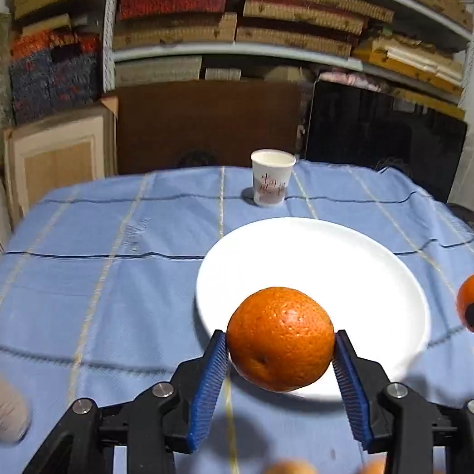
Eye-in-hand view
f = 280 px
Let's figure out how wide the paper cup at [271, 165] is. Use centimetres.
Just about 6 centimetres.
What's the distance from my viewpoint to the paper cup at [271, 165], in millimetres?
It's about 411 millimetres away.
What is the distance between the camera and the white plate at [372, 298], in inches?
Roughly 13 inches from the viewpoint.
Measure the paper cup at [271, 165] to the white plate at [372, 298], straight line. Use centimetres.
That's roughly 25 centimetres.
